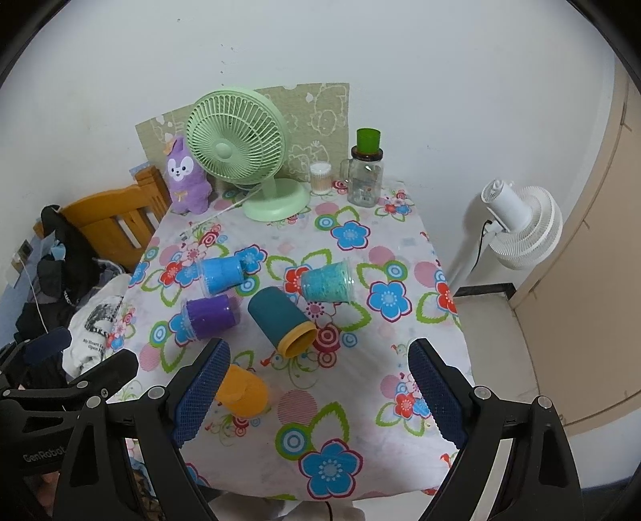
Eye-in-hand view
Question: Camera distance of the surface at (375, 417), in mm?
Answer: approx. 304mm

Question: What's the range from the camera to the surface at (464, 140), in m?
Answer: approx. 0.554m

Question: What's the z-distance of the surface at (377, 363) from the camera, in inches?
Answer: approx. 14.0in

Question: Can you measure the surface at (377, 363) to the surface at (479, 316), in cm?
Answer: approx. 116.1cm

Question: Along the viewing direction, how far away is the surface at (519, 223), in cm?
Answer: approx. 53.3cm

